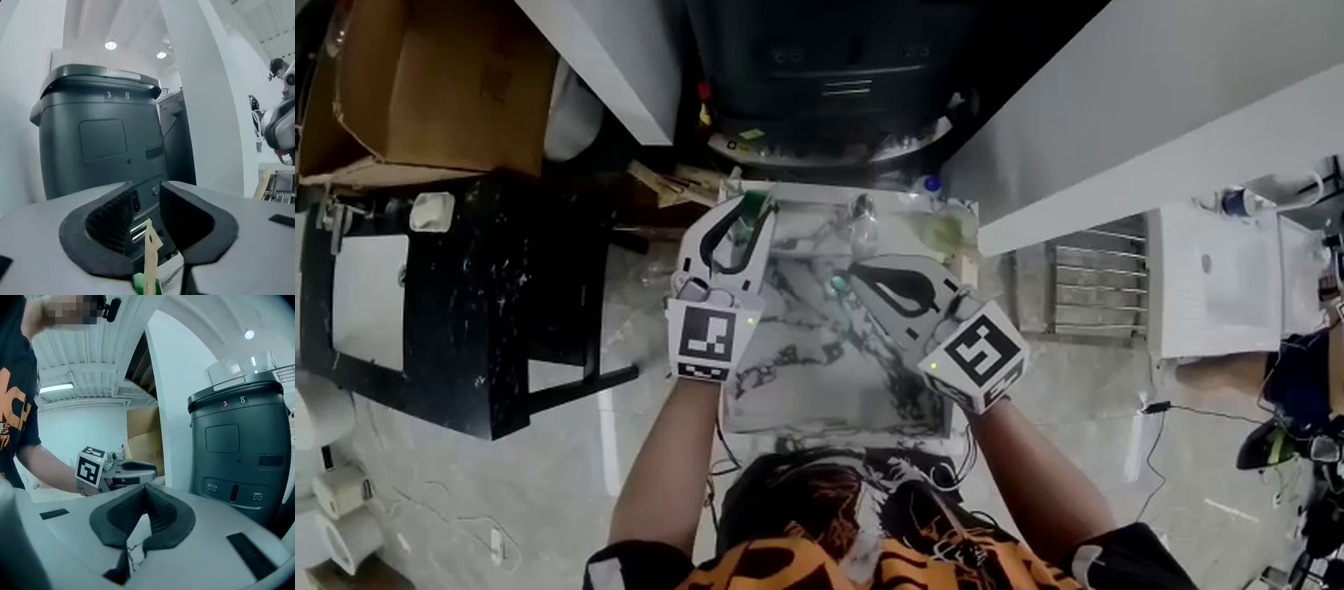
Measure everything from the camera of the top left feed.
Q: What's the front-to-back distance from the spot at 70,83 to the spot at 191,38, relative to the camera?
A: Close to 104 millimetres.
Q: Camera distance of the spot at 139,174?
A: It's roughly 512 millimetres from the lens.
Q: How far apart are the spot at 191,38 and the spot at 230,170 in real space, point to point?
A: Approximately 621 millimetres.
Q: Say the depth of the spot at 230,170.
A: The camera is 478 millimetres from the spot at 230,170.
